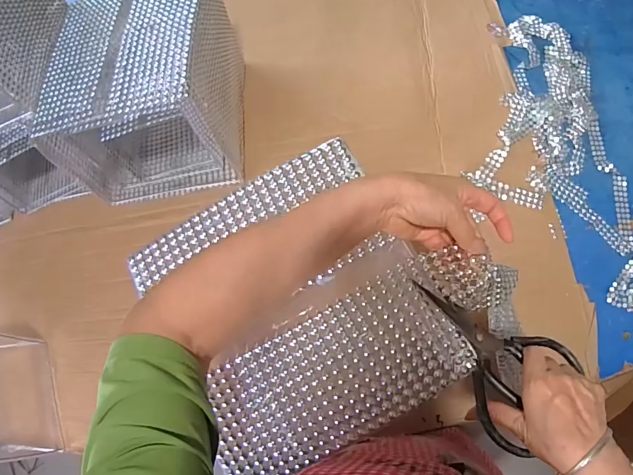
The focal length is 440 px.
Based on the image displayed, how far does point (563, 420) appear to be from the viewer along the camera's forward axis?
0.27m

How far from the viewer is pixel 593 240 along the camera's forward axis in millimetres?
598

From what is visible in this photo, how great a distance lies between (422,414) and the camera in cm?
56.6

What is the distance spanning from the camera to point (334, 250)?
339 millimetres

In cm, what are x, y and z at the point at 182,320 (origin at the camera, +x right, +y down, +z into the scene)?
(-9.4, 5.6, 28.8)

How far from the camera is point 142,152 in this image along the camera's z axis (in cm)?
72.3

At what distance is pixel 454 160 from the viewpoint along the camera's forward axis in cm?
66.9

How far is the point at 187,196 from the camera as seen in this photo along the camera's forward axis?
0.70 m

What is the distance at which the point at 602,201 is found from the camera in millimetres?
611

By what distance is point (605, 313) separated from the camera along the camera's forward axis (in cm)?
56.2
